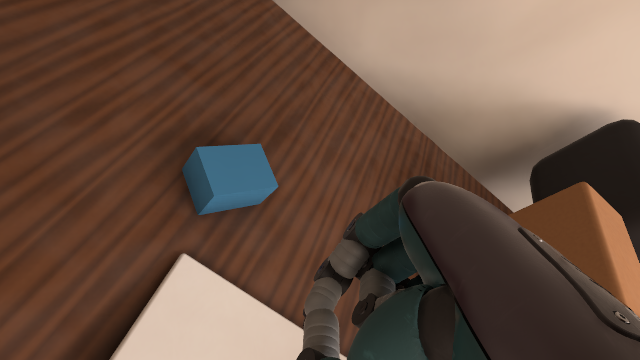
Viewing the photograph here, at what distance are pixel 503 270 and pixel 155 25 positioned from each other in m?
0.47

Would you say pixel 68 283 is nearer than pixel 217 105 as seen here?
Yes

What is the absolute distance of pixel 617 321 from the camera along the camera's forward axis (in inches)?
2.89

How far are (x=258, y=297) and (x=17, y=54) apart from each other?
30.0 centimetres

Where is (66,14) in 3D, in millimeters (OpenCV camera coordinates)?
(-253, -165, 377)

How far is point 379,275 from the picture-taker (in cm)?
16.8

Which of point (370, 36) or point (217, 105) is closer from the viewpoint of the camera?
point (217, 105)

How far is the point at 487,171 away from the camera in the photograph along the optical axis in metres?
1.02

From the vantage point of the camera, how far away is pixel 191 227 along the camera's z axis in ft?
1.13

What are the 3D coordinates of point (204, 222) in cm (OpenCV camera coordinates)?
(-10.8, 4.0, 35.4)

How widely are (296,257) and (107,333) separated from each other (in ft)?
0.59

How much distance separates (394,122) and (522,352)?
606mm

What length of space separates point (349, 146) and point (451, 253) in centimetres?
45.2

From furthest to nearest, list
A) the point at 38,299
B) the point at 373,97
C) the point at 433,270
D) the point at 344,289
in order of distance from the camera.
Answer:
the point at 373,97 → the point at 38,299 → the point at 344,289 → the point at 433,270

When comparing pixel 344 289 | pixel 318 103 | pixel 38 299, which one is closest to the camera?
pixel 344 289

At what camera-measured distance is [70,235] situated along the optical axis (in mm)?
285

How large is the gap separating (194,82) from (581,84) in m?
0.80

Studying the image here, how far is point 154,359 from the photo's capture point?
0.26 meters

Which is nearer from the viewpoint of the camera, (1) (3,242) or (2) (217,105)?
(1) (3,242)

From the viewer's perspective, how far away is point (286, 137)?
18.77 inches

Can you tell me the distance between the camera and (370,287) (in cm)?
16.1

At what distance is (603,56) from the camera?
30.11 inches

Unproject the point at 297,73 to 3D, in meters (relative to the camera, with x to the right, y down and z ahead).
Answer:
(-0.033, -0.157, 0.558)
